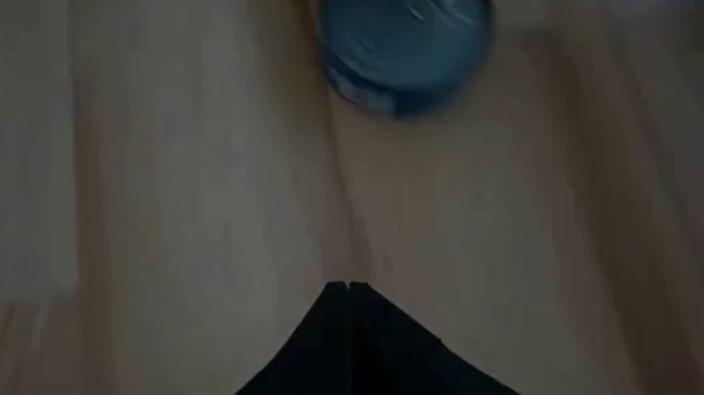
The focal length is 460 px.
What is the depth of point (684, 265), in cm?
22.2
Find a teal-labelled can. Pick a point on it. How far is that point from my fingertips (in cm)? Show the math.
Where the fingertips would meet: pixel (347, 298), depth ≈ 10.9 cm
Teal-labelled can: pixel (406, 10), depth ≈ 22.5 cm
Forward = object depth - fingertip depth = 22.5 - 10.9 = 11.6 cm
Right of the fingertips ≈ 4.0 cm
Down from the fingertips ≈ -12.1 cm
Distance = √(forward² + right² + down²) = √(11.6² + 4.0² + (-12.1)²) = 17.2 cm
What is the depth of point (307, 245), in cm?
22.7
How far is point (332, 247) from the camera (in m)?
0.23
